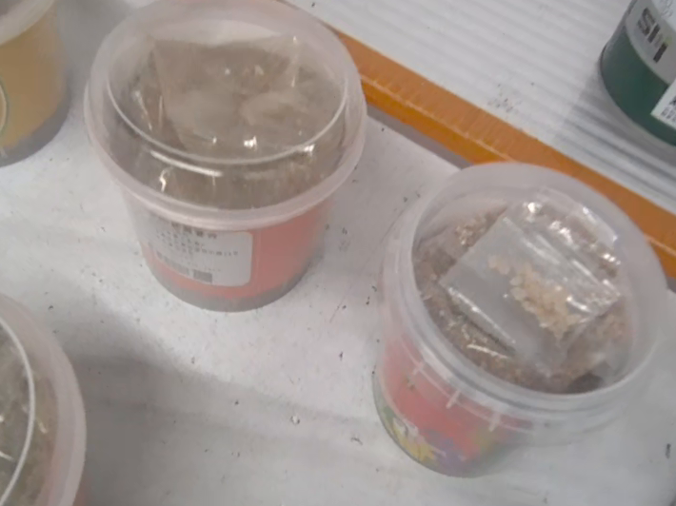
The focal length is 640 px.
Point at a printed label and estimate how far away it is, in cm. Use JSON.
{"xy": [212, 256], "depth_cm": 19.3}
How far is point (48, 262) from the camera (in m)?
0.225
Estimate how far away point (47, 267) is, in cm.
22.4
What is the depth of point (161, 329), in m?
0.216
